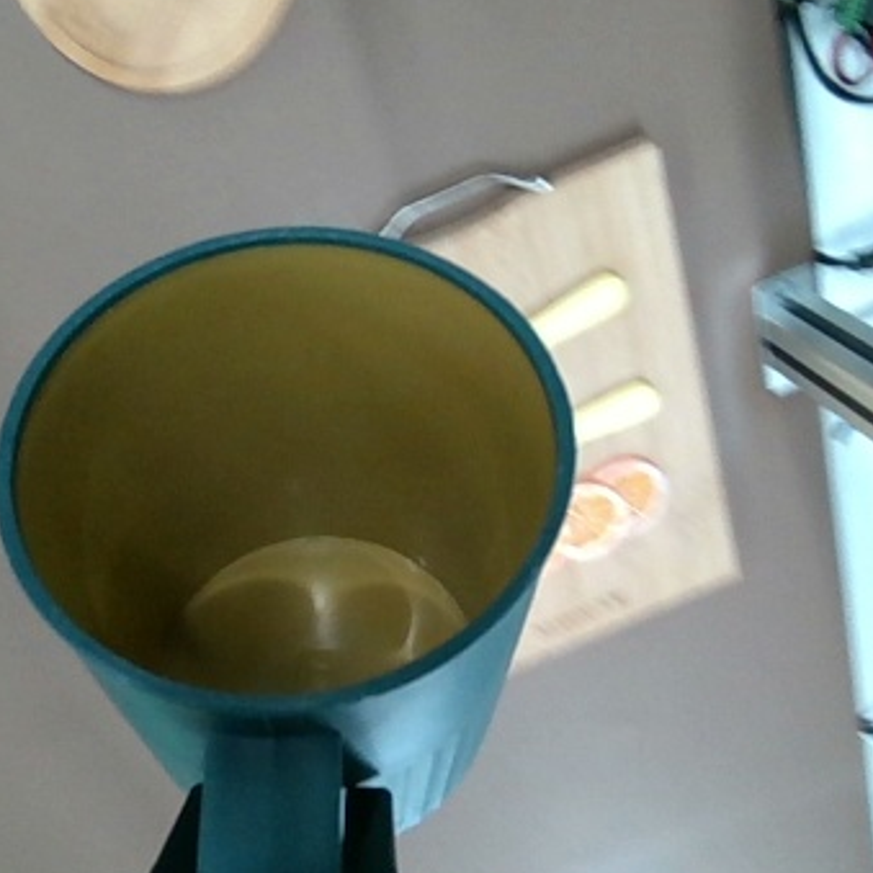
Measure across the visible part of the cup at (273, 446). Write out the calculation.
True size ~ 9.6 cm
Edges: (177, 252), (446, 794)
Apparent size = sqrt((446 - 177)**2 + (794 - 252)**2) = 605 px
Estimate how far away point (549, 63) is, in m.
0.539
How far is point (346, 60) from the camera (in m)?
0.519
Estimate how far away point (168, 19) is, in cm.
48.5
